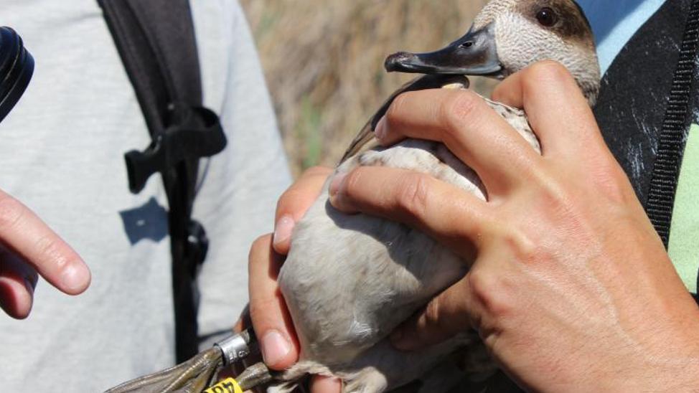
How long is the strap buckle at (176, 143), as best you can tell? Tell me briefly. I'd put the strap buckle at (176, 143) at 6.0 centimeters.
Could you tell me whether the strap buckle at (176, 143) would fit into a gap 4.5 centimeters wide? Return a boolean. true
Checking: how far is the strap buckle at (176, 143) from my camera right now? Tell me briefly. The depth is 75.8 centimeters.
